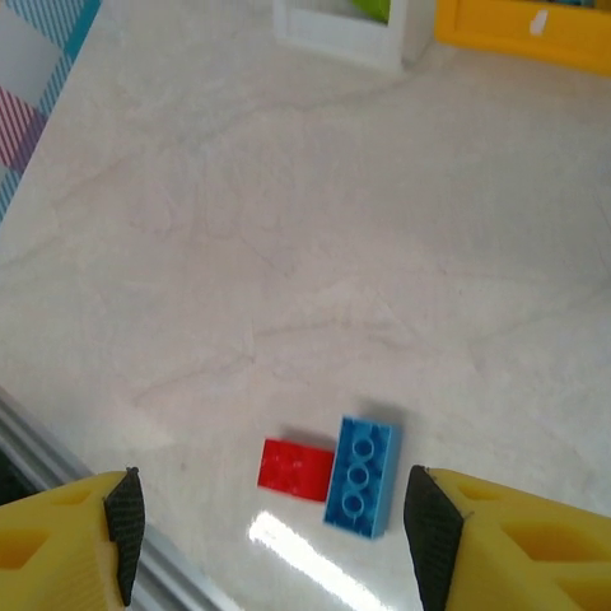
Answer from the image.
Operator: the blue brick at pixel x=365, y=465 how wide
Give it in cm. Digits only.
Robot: 3.6
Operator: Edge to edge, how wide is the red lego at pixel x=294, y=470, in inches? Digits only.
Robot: 1.2
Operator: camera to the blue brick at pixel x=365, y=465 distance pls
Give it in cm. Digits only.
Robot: 29.1
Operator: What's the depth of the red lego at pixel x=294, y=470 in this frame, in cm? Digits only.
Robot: 31.4
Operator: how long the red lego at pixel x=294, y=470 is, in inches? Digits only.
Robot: 1.8
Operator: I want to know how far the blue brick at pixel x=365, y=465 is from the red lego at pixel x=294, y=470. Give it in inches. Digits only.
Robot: 1.9
